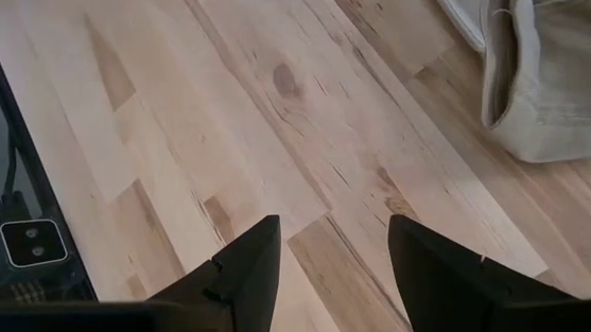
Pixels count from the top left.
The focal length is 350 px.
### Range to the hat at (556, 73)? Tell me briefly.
In this image, the depth of the hat at (556, 73) is roughly 19.3cm.

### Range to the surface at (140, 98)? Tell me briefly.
In this image, the depth of the surface at (140, 98) is roughly 31.6cm.

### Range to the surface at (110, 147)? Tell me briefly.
In this image, the depth of the surface at (110, 147) is roughly 32.1cm.

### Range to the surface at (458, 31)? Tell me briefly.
In this image, the depth of the surface at (458, 31) is roughly 21.9cm.

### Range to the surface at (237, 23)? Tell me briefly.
In this image, the depth of the surface at (237, 23) is roughly 28.6cm.

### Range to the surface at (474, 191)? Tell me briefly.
In this image, the depth of the surface at (474, 191) is roughly 20.2cm.

